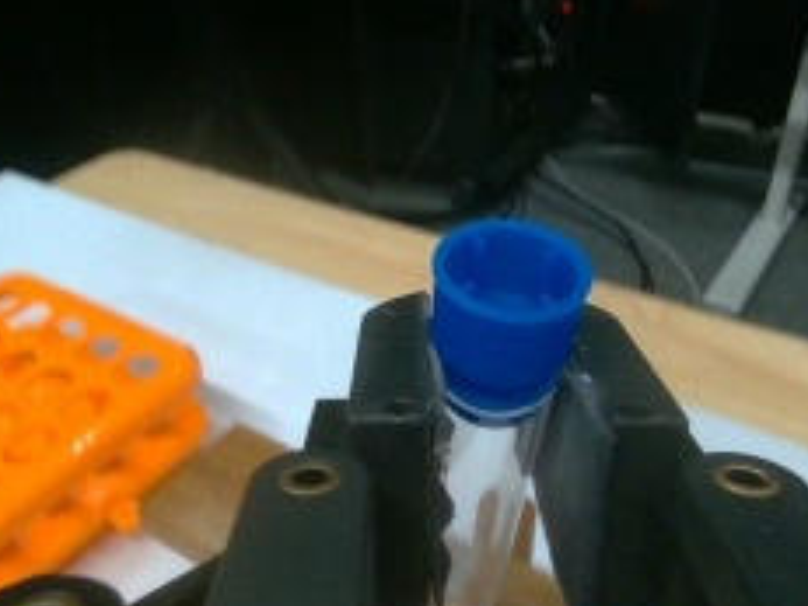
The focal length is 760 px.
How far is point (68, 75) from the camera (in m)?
1.29
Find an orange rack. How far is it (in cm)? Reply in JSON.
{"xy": [15, 411], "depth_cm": 26.6}
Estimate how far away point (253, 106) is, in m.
1.54
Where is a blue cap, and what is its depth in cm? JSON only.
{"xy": [515, 274], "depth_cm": 8.9}
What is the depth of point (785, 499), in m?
0.07
